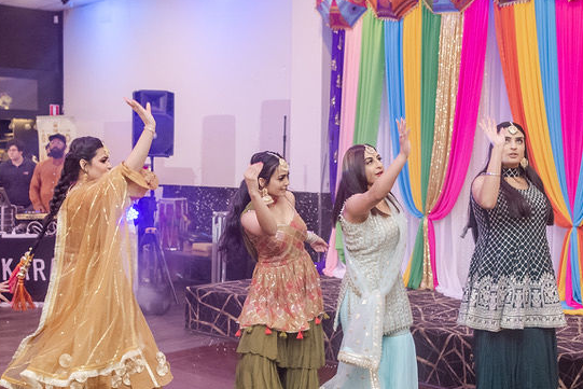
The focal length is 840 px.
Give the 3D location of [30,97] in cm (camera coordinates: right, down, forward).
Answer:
(-343, -128, 1097)

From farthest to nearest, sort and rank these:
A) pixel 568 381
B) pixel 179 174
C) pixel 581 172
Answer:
1. pixel 179 174
2. pixel 581 172
3. pixel 568 381

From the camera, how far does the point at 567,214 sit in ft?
19.9

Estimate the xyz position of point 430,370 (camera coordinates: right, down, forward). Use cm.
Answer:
(88, 112, 537)

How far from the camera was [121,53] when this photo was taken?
10191mm

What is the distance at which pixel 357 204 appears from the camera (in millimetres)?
3827

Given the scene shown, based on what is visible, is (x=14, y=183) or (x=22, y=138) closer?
(x=14, y=183)

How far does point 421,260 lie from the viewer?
6.89 meters

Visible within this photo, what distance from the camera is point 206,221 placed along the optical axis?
29.8 ft

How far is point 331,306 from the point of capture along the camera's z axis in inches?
239

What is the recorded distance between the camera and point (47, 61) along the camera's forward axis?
36.4ft

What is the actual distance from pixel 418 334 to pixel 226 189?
3.84m

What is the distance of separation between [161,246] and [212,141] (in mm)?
1343

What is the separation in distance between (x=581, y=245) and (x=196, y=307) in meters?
2.97

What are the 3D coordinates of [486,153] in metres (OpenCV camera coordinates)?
(1.50, -0.31, 6.63)

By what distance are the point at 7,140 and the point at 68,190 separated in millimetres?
7610

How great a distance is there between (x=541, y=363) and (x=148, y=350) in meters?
1.77

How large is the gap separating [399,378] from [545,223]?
3.22ft

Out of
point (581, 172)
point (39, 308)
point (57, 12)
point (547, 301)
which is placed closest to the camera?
point (547, 301)

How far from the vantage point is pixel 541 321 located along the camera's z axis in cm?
381

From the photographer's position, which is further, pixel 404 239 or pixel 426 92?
pixel 426 92

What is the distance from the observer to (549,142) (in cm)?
617
